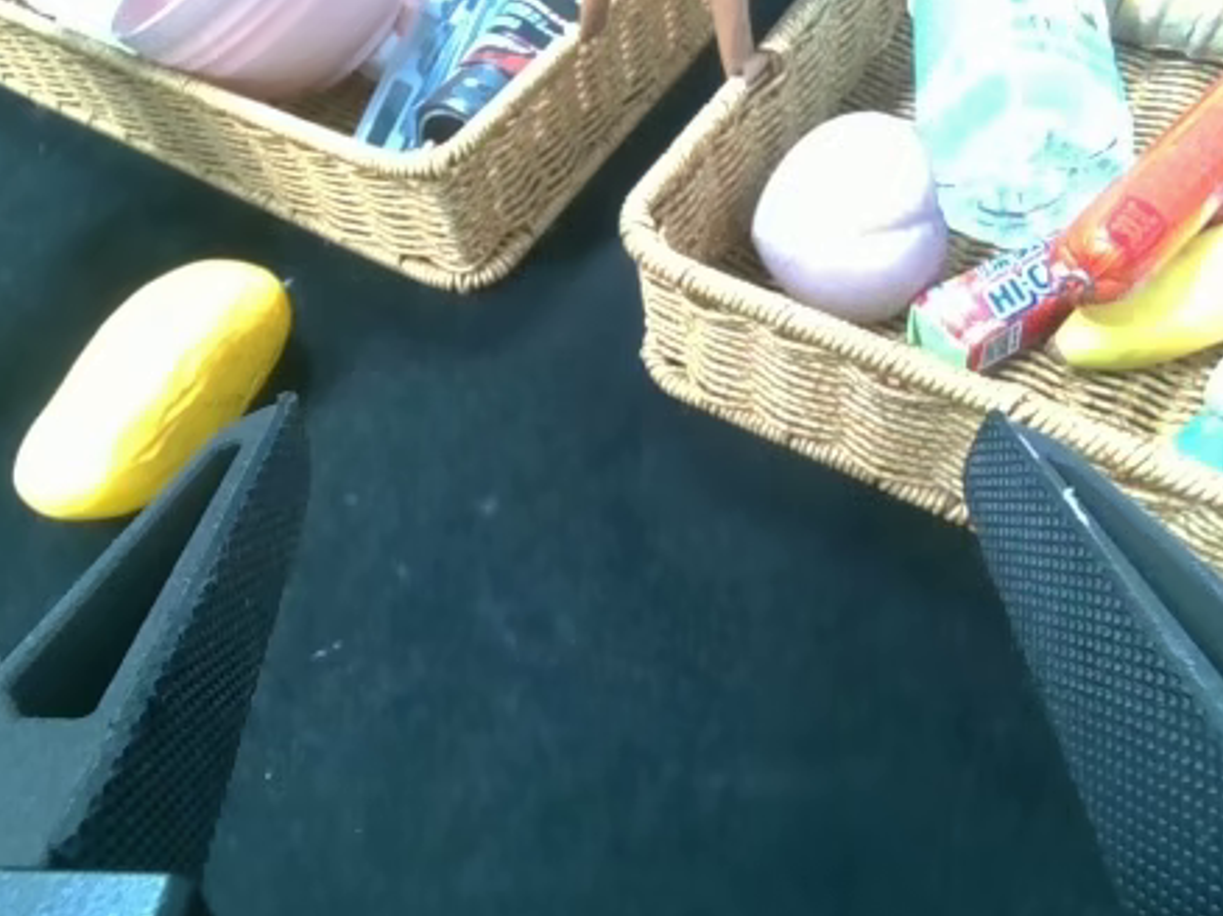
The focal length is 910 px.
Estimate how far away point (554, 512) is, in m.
0.31
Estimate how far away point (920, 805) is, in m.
0.24
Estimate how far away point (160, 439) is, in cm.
32.0
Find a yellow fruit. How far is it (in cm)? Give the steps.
Pixel: (174, 364)
Edges: (33, 508), (270, 271)
Span in the image = sqrt((270 - 33)**2 + (508 - 271)**2) = 335 px
Real span ~ 12.1 cm
Depth = focal length * real span / span in the image = 910 * 12.1 / 335 = 32.9 cm
